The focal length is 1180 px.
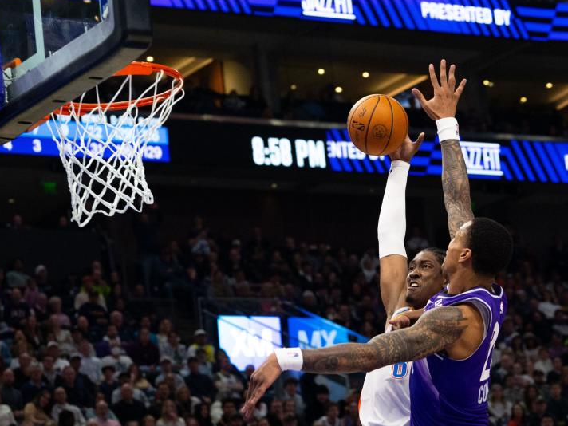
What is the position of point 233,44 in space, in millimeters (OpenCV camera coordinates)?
(-1028, -3425, 23866)

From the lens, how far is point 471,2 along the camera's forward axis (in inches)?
893

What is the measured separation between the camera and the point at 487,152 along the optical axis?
869 inches

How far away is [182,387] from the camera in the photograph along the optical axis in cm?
1284

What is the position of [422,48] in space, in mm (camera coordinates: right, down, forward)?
(2913, -3467, 24731)

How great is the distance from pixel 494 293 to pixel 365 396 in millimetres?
1174

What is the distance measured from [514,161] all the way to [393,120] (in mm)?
17308

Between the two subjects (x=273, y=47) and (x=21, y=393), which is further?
(x=273, y=47)

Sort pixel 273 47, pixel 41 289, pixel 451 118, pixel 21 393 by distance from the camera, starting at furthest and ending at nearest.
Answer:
pixel 273 47
pixel 41 289
pixel 21 393
pixel 451 118

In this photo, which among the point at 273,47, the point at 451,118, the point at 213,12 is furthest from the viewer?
the point at 273,47

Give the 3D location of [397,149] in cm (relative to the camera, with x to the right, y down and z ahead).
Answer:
(56, -31, 577)

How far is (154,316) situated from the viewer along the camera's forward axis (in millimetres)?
16010

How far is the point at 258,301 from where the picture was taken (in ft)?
50.9

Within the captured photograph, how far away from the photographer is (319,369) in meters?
3.78

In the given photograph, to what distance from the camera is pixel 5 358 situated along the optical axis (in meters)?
12.7

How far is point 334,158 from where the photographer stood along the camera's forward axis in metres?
20.9

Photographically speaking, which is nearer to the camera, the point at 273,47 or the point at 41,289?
the point at 41,289

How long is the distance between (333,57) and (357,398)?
41.1ft

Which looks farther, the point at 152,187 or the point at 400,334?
the point at 152,187

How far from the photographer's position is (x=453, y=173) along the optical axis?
5.36 metres

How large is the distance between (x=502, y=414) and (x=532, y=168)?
9159 mm

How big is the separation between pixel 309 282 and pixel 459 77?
30.8 feet

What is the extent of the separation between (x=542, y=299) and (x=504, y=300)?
641 inches
